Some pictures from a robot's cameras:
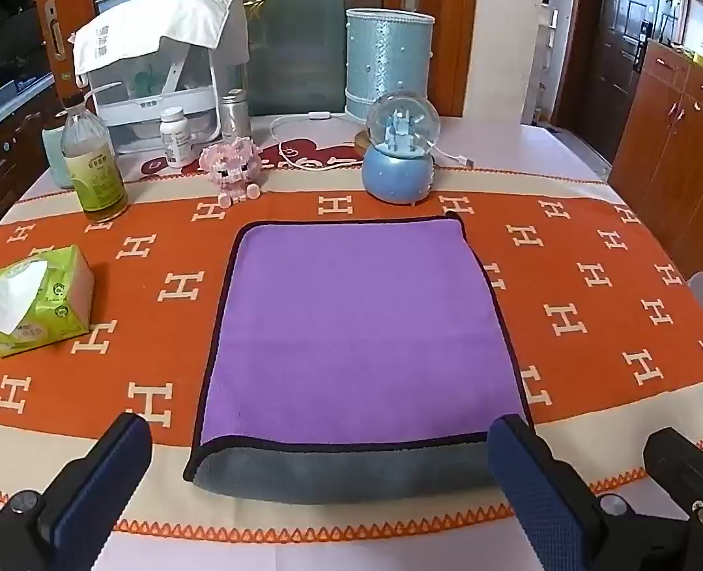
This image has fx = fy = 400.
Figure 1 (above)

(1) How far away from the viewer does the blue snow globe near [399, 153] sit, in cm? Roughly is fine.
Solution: 51
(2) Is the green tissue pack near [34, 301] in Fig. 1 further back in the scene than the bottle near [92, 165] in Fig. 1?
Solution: nope
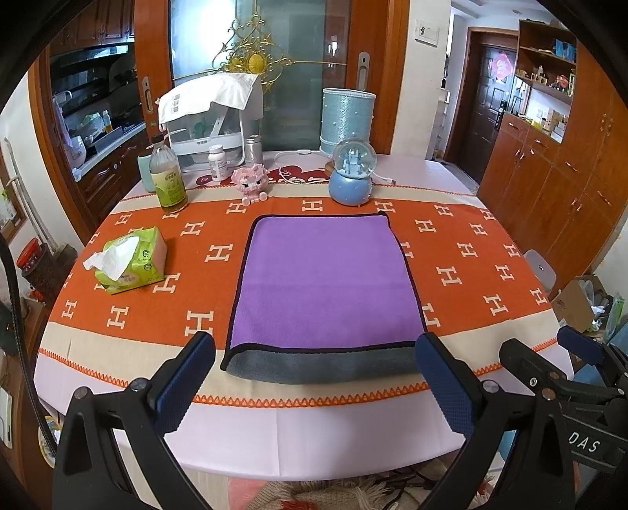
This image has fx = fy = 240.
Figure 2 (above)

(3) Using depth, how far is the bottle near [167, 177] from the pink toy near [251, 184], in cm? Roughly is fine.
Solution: 20
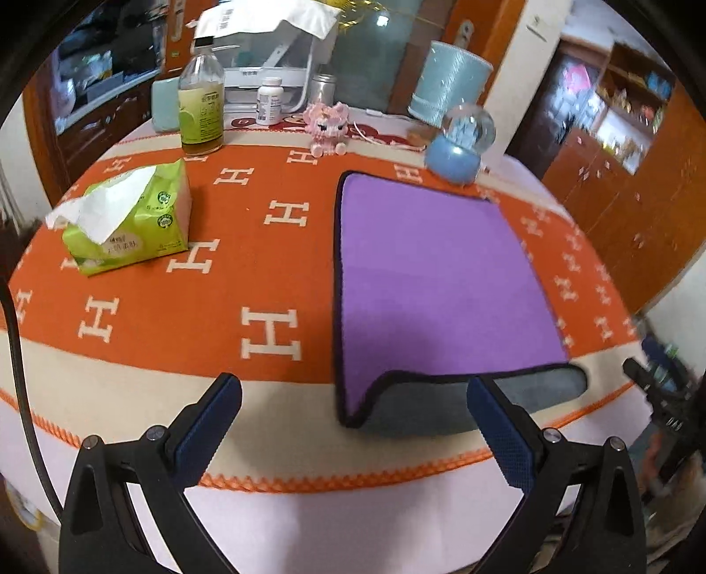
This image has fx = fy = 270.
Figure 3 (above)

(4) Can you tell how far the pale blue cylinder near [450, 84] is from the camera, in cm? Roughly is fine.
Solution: 37
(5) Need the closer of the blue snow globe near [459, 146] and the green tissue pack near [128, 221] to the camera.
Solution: green tissue pack
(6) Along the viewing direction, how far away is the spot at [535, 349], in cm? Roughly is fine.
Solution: 25
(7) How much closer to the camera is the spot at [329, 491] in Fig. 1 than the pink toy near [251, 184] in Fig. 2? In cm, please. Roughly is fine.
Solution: 24
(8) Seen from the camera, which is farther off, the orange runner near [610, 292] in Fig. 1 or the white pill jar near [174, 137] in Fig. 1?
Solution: white pill jar
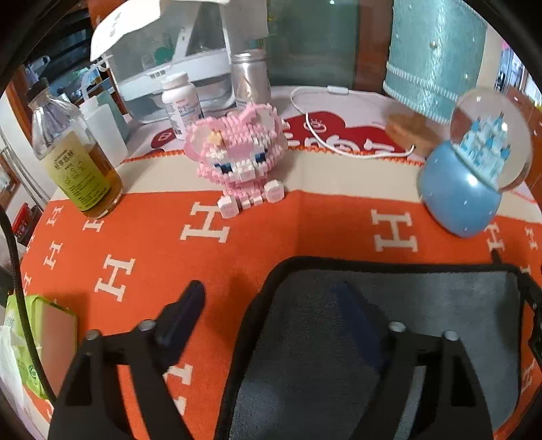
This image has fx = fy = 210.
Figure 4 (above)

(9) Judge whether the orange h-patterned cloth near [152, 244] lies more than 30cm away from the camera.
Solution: nope
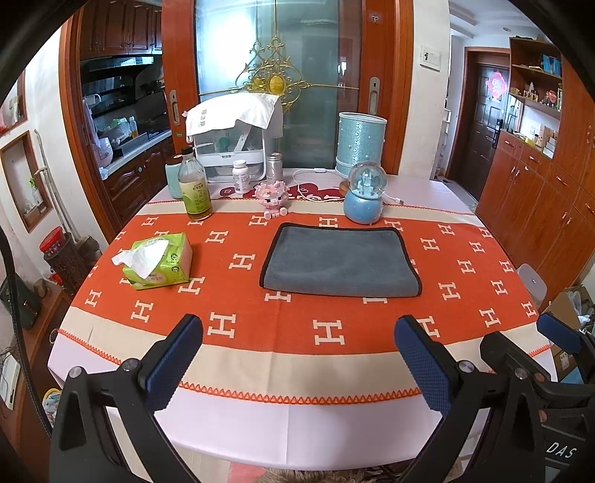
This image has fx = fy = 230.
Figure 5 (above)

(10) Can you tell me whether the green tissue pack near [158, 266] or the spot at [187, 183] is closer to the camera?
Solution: green tissue pack near [158, 266]
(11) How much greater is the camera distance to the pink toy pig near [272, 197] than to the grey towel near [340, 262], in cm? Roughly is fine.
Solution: 10
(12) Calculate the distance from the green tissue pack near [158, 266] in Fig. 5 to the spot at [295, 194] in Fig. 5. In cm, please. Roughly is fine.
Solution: 45
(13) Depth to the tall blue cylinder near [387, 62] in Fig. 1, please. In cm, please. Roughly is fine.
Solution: 52
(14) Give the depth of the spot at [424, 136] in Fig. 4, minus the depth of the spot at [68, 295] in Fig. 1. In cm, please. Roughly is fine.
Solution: -11
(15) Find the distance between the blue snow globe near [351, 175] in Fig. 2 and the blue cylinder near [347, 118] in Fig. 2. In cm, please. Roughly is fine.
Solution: 16
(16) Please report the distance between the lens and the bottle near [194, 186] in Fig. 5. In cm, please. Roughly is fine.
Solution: 51
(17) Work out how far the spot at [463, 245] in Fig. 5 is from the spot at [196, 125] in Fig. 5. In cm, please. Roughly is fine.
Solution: 86
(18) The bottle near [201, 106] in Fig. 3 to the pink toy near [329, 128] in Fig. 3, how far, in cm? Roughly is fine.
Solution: 20
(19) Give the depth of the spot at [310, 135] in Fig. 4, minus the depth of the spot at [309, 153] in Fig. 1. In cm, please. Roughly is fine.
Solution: -40
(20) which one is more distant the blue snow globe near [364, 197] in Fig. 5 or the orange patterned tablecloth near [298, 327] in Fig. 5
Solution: blue snow globe
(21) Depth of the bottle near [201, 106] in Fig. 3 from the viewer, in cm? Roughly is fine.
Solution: 27
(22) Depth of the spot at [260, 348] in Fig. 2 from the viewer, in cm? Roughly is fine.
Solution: 29
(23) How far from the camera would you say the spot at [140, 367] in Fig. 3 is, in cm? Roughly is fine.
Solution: 16
